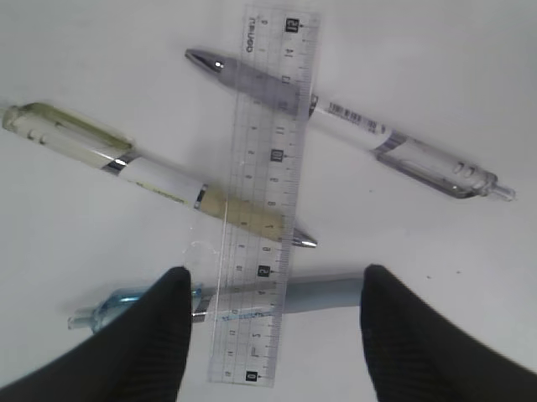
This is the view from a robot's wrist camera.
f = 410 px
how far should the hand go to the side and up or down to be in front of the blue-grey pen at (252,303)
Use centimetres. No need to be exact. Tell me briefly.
It needs 1 cm to the left and 4 cm down.
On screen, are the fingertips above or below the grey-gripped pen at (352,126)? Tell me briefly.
In the camera image, the fingertips are below the grey-gripped pen at (352,126).
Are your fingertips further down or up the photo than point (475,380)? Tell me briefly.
In the photo, the fingertips appear further up.
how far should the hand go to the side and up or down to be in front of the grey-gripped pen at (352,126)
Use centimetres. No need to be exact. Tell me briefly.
It needs 3 cm to the right and 4 cm up.
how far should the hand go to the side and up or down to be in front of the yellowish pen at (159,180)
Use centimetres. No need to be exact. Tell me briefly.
It needs 5 cm to the left and 2 cm up.
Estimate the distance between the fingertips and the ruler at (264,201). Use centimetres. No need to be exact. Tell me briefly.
Looks like 5 cm.
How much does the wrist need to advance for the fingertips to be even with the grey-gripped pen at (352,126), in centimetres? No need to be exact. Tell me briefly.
The grey-gripped pen at (352,126): 6 cm.
